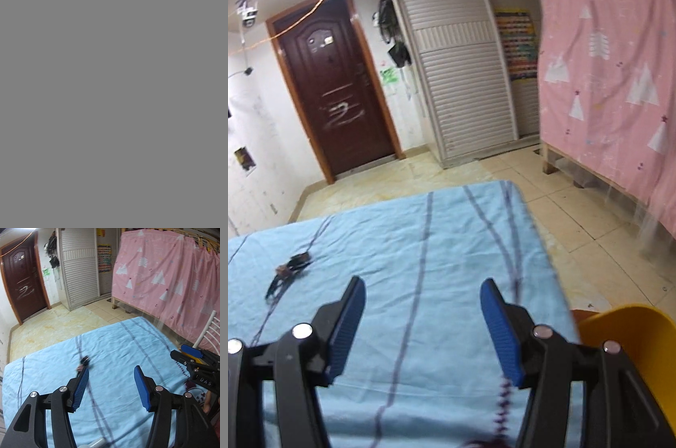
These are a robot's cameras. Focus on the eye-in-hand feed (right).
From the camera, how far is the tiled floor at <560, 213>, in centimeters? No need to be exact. About 141 centimeters from the camera.
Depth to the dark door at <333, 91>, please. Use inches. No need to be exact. Somewhere near 82 inches.
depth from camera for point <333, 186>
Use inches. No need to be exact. The depth is 95 inches.
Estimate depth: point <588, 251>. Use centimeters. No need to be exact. 114 centimeters.
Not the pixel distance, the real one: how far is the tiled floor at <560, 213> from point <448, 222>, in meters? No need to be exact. The distance is about 1.32 meters.
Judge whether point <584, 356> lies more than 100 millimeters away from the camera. No
